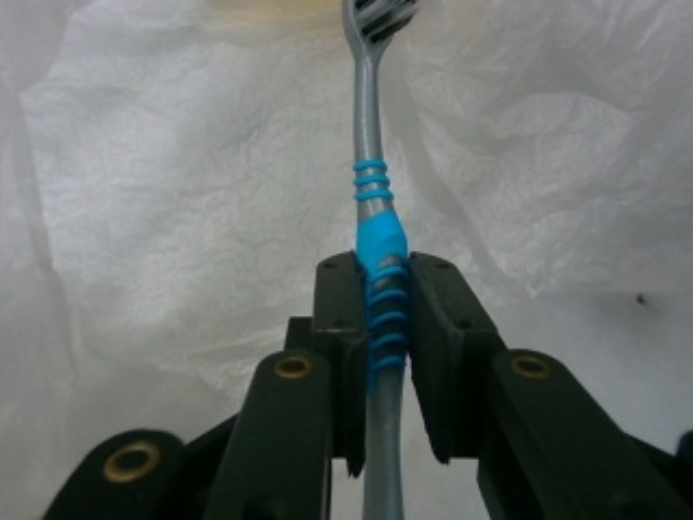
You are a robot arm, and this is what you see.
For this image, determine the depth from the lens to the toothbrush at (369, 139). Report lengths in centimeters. 10 centimeters
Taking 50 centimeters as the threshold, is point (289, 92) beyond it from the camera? no
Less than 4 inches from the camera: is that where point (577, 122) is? no
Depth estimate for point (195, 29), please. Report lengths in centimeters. 23 centimeters
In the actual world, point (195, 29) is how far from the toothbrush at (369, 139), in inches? 7 inches
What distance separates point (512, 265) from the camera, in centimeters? 20 centimeters
